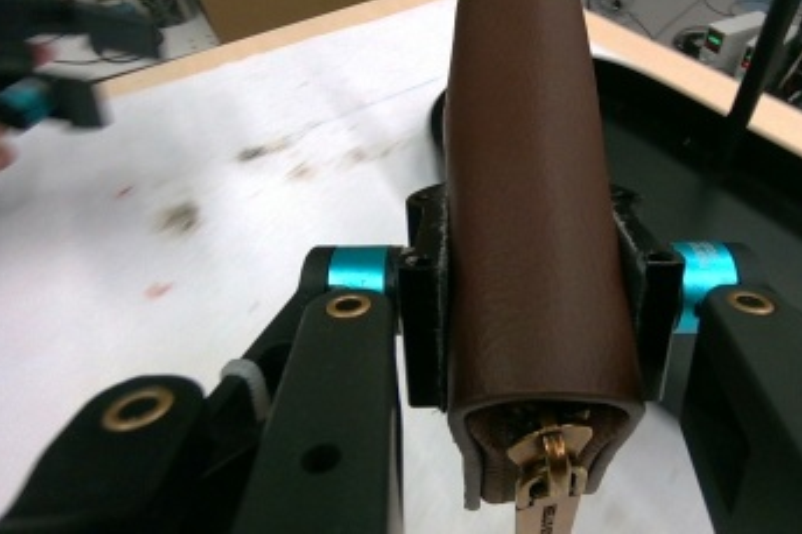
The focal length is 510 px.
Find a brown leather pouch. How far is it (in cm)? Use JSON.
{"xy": [544, 360], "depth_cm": 8.0}
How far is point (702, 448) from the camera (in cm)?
8.1
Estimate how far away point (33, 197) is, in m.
0.32
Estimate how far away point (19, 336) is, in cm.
24.4
